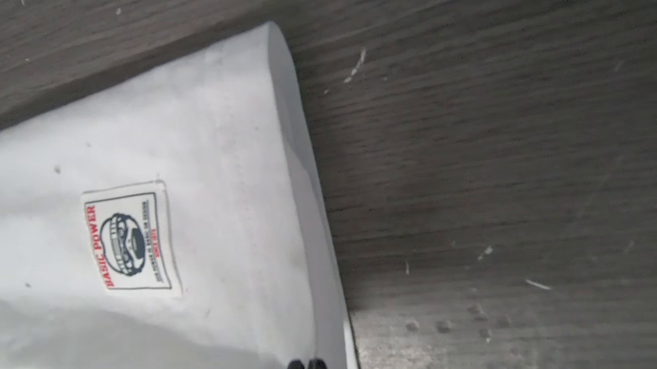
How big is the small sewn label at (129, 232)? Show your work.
Actual span: about 3.7 cm
Opposite edges: (122, 186), (138, 289)
Span in the image = sqrt((138 - 122)^2 + (289 - 186)^2) = 104 px
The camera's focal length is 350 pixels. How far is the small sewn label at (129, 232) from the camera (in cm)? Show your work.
Depth = focal length * actual span / span in the image = 350 * 3.7 / 104 = 12.5 cm
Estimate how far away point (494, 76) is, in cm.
10.7
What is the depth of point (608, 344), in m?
0.108
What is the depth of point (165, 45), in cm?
13.5
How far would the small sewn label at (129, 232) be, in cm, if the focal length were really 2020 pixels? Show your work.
Depth = focal length * actual span / span in the image = 2020 * 3.7 / 104 = 71.9 cm
